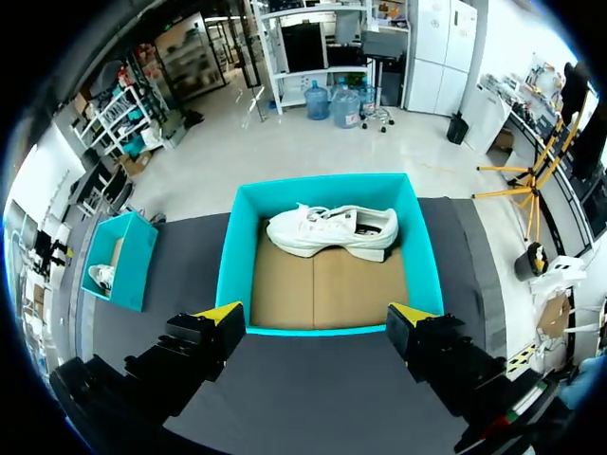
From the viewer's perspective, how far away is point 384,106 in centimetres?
221.3

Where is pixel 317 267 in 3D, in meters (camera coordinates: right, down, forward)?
(0.002, 0.077, 0.447)

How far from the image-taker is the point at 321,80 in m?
2.18

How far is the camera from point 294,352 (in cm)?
36.6

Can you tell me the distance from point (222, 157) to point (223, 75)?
3.46m

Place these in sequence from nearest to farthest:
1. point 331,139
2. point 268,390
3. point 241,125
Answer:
point 268,390 → point 331,139 → point 241,125

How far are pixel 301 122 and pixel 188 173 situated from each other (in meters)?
1.47

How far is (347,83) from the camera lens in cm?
185.8

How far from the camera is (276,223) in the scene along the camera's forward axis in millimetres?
441

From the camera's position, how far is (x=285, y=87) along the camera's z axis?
2.28 m

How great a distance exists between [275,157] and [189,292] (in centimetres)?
164.9

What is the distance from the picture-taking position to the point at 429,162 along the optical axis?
164.5cm

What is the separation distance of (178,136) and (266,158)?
196.6 centimetres

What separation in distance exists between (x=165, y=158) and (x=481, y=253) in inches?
137.96

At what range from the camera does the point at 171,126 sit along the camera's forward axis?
2.15m

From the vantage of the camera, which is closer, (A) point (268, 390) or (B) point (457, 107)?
(A) point (268, 390)

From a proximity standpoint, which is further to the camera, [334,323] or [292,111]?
[292,111]

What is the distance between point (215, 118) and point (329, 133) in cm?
204.9

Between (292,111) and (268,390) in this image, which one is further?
(292,111)

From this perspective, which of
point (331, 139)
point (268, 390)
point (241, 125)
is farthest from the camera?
point (241, 125)

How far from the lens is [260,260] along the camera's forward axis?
1.532ft

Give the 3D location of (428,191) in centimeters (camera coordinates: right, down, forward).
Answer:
(95.4, -36.4, 148.5)

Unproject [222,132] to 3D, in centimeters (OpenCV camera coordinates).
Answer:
(-128.8, -139.0, 225.9)
